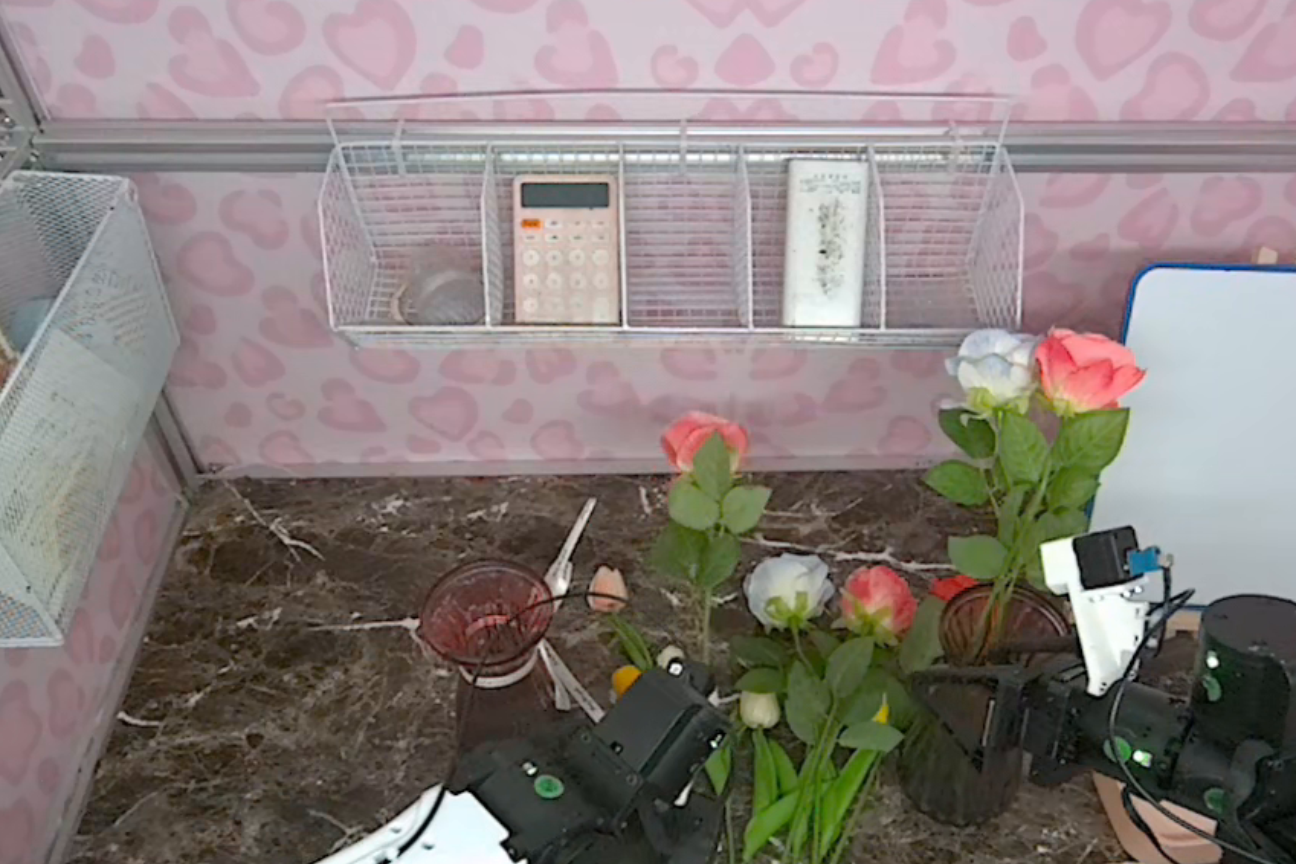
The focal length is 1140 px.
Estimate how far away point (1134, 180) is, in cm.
102.3
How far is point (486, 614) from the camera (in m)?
0.90
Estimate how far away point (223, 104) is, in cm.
96.2
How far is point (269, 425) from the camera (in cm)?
122.6
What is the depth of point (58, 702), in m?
1.04
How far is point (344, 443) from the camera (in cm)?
125.4
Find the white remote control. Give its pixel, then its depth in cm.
(825, 200), 93.7 cm
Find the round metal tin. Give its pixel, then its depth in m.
(441, 298), 0.950 m
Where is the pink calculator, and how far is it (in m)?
(565, 228), 0.955 m
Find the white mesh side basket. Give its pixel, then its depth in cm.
(5, 544), 73.7 cm
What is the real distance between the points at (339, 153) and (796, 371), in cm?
48.9
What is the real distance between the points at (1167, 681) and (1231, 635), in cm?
52.2
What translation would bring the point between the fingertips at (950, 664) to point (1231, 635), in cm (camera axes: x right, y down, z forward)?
10.0, -3.0, -16.8
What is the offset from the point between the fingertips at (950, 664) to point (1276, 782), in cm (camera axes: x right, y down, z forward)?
12.0, 4.3, -17.2
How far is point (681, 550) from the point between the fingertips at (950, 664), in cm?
26.4
